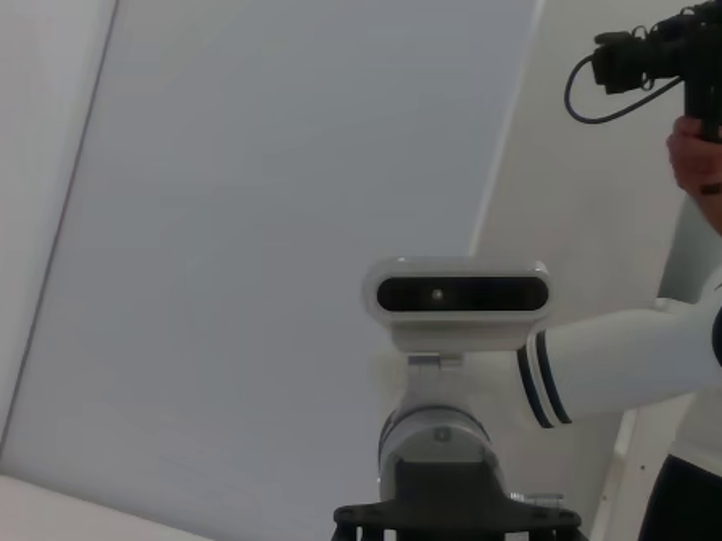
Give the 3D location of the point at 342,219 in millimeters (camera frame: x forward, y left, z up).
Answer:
(939, 18, 49)

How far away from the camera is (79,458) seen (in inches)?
37.86

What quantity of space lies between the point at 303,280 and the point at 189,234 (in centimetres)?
12.1

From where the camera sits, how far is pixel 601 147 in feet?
6.420

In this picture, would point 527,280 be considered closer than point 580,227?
Yes

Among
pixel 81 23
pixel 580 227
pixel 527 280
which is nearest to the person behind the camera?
pixel 527 280

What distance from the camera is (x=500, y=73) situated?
92.9 cm

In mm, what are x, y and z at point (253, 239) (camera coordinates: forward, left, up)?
(946, 103, 30)

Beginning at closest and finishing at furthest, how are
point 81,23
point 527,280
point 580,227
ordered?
point 527,280
point 81,23
point 580,227

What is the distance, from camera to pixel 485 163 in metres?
0.934

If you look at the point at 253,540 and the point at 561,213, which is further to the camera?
the point at 561,213

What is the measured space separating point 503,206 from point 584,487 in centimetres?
59.0

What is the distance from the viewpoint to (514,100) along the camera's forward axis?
3.077 ft

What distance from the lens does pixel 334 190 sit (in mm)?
939

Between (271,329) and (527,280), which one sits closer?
(527,280)

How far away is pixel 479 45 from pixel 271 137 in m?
0.215

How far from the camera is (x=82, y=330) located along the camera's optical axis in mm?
963

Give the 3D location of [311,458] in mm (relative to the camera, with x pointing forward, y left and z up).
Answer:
(939, 47, -180)

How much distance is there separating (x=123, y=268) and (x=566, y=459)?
127.7cm

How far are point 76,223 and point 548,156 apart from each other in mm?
1212

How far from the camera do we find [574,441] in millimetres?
1986

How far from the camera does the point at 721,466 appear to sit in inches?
46.86

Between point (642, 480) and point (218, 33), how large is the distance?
1.356 m
